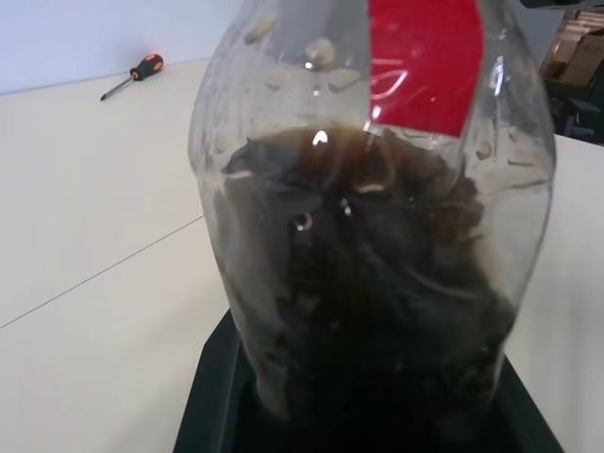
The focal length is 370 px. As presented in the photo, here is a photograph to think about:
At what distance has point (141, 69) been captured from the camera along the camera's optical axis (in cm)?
59.8

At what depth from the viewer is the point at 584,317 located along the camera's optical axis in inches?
10.14

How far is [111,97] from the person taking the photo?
53.7 centimetres

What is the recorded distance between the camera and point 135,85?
586mm

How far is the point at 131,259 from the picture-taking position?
10.62 inches

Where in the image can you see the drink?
(377, 310)

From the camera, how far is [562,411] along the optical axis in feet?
0.671

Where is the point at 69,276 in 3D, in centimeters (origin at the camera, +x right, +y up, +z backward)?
(-16.2, -3.3, -25.2)

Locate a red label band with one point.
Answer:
[425, 62]

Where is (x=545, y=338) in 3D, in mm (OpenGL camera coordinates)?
(156, -72, -242)

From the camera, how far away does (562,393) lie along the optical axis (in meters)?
0.213

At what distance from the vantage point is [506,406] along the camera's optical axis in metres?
0.068
